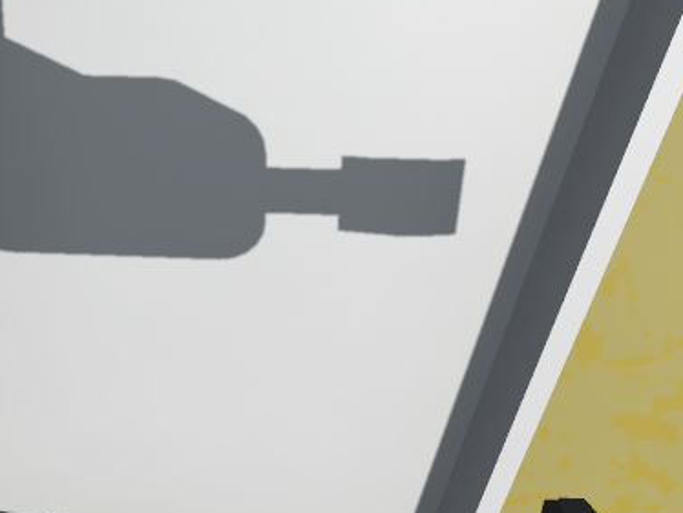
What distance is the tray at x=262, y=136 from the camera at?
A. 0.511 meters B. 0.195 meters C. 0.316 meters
B. 0.195 meters
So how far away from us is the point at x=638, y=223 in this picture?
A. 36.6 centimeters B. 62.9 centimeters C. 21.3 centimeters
C. 21.3 centimeters
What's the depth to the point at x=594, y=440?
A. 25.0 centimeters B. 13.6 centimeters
A. 25.0 centimeters
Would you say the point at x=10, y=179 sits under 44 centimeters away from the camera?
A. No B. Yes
B. Yes
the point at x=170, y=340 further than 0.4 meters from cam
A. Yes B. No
B. No
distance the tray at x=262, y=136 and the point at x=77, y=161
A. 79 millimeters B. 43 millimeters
B. 43 millimeters
